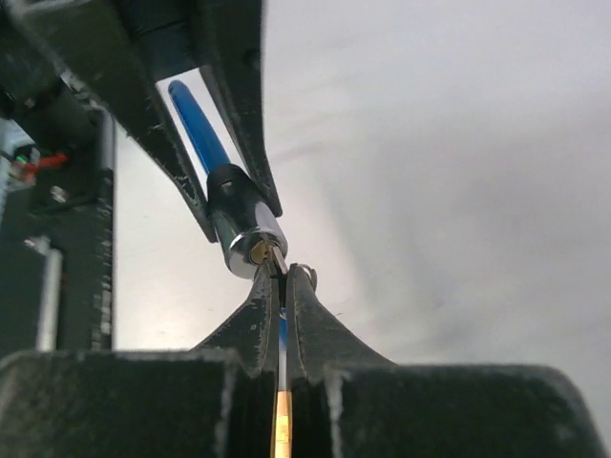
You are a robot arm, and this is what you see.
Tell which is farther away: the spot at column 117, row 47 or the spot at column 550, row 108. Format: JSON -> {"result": "spot at column 550, row 108"}
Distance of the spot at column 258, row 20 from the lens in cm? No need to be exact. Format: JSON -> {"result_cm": 13}
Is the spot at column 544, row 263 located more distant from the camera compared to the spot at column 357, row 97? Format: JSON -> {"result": false}
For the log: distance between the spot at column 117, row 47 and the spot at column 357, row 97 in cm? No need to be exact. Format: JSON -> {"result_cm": 36}
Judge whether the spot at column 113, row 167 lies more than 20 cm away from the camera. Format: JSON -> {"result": true}
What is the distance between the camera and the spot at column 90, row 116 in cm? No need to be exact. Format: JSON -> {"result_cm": 45}
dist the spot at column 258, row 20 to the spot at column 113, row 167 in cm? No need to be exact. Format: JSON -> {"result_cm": 35}
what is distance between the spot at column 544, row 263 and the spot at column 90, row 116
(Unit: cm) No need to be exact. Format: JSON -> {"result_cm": 47}
